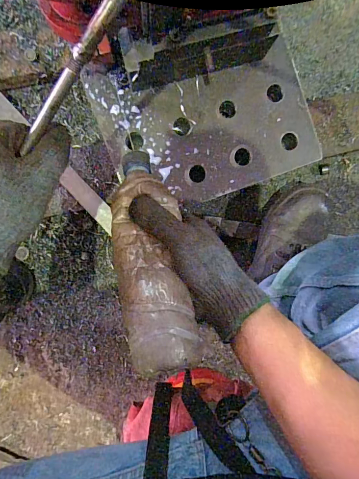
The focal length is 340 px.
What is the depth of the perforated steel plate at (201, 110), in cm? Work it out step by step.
Opposite edges: (102, 138), (296, 71)
Real span ≈ 30.5 cm
Span in the image = √((296 - 102)² + (138 - 71)²) = 205 px
Distance from the camera = focal length × real span / span in the image = 340 × 30.5 / 205 = 50.6 cm
